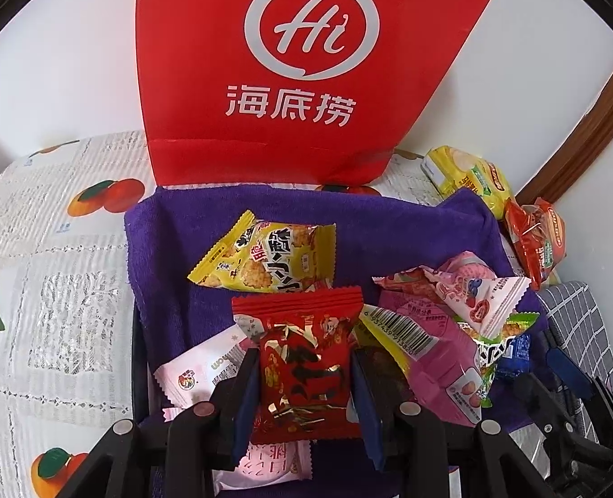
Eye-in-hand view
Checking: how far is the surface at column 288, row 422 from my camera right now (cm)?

around 10.0 cm

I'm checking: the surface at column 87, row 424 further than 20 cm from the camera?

no

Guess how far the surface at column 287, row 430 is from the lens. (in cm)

around 10.0 cm

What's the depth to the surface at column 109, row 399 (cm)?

around 11.7 cm

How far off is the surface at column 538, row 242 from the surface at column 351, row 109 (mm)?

around 301 mm

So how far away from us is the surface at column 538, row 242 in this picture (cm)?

around 27.5 cm

